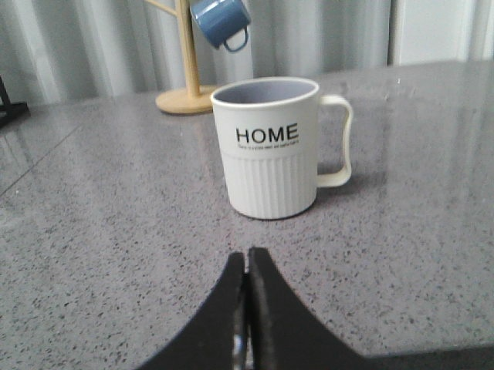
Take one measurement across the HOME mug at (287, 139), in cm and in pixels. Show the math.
Actual size ≈ 11.7 cm
Opposite edges: (277, 77), (300, 213)
Size in the image = sqrt((300 - 277)^2 + (213 - 77)^2) = 138 px
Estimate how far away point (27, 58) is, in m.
0.73
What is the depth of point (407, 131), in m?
0.44
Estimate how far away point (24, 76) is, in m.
0.75
